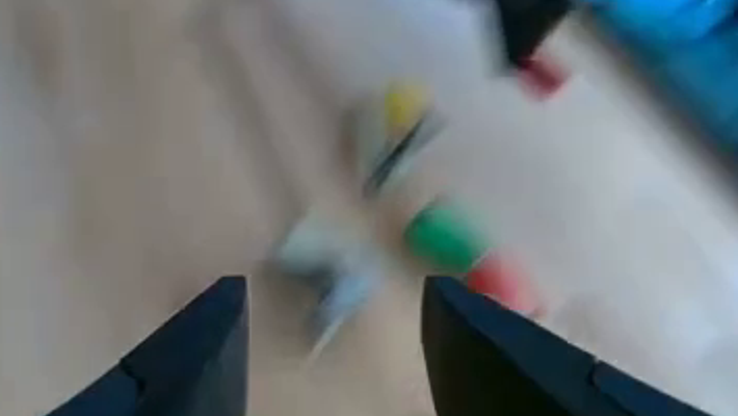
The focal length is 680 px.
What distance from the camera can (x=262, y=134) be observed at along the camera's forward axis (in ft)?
1.218

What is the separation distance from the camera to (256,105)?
38.4 cm

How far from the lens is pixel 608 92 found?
1.962ft

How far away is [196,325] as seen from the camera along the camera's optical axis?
0.084 m

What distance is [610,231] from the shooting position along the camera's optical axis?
18.04 inches

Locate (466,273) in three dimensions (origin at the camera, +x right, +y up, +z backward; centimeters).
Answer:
(5.0, -3.4, -36.2)

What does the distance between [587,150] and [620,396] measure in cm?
46.8

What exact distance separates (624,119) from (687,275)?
0.162 m

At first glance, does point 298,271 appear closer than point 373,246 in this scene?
Yes

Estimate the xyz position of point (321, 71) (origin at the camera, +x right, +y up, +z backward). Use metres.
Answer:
(-0.032, 0.088, -0.435)

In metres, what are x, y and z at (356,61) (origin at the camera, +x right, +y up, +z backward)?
(-0.009, 0.101, -0.462)

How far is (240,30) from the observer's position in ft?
1.398

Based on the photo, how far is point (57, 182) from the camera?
11.35 inches

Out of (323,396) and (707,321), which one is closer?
(323,396)

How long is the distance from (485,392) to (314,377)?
8.39 inches

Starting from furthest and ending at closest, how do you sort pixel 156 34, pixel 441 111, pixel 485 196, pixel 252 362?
pixel 441 111 > pixel 485 196 > pixel 156 34 > pixel 252 362

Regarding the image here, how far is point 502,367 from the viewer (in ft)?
0.258

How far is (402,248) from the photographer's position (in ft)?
1.190

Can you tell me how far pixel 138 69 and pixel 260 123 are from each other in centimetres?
7.5

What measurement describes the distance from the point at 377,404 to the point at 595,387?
0.231 metres

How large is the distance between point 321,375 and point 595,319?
180 mm

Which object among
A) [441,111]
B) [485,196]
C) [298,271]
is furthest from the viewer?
[441,111]

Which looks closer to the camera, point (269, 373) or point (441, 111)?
point (269, 373)
